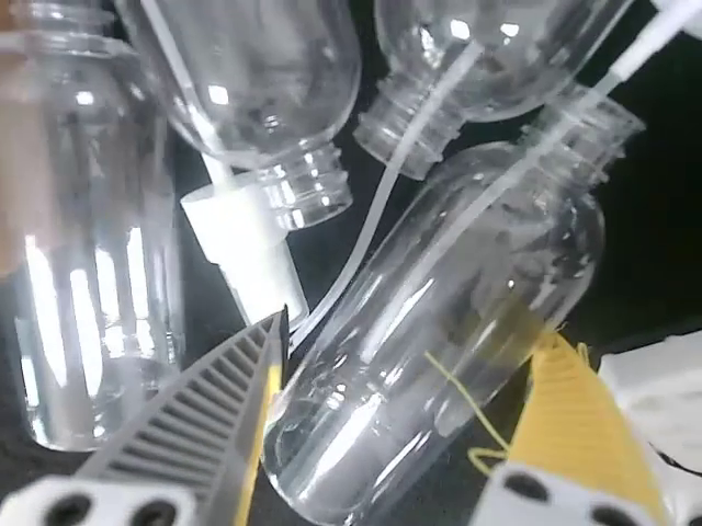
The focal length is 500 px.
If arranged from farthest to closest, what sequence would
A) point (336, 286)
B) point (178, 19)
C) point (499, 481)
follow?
point (336, 286)
point (178, 19)
point (499, 481)

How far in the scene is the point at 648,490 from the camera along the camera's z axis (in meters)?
0.078

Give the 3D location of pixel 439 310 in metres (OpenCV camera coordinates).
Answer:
(0.024, 0.013, 0.119)

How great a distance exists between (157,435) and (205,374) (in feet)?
0.061

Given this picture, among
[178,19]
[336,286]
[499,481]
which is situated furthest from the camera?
[336,286]

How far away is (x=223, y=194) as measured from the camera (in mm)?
125

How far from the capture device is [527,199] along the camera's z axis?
11.7 cm

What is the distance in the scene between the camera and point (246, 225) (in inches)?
5.03

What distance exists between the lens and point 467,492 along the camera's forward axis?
0.539 feet

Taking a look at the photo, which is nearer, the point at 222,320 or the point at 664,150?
the point at 664,150

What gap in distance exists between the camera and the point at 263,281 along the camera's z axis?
0.444ft

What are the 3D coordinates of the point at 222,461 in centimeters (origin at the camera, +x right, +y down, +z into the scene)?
(-2.0, 3.6, 8.8)

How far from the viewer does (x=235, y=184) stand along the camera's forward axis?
126mm

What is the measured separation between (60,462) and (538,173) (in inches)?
8.08

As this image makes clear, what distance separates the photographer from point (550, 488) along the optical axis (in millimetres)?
74

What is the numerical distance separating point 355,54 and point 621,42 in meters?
0.060

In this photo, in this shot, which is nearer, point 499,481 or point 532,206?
point 499,481

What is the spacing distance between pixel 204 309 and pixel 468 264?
0.284ft

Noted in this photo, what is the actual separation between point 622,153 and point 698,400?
0.207 feet

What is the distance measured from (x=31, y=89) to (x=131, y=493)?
0.095 m

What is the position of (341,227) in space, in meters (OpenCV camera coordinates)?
(0.001, -0.008, 0.142)

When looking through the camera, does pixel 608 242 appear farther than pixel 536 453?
Yes

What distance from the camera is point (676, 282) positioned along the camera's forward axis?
129 millimetres
